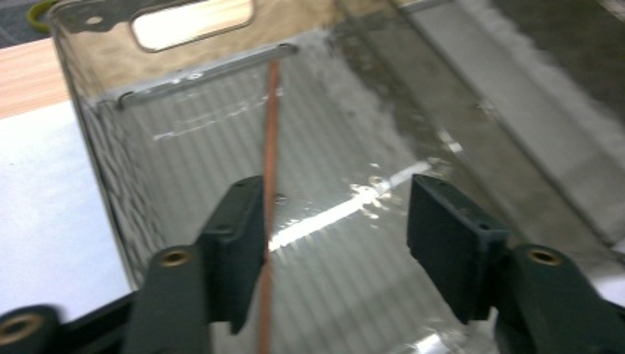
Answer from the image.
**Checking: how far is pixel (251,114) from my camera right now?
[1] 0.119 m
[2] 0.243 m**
[2] 0.243 m

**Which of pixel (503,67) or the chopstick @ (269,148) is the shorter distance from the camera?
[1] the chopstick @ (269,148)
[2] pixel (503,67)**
[1] the chopstick @ (269,148)

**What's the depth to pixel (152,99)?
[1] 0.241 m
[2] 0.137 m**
[1] 0.241 m

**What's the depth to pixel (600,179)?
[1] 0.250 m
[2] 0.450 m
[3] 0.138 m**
[1] 0.250 m

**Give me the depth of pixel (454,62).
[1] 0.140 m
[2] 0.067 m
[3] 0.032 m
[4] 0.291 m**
[4] 0.291 m

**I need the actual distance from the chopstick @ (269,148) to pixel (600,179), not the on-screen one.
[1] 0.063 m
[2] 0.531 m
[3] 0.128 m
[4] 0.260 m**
[4] 0.260 m

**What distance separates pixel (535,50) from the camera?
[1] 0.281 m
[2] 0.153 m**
[1] 0.281 m

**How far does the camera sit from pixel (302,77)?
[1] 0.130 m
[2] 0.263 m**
[2] 0.263 m

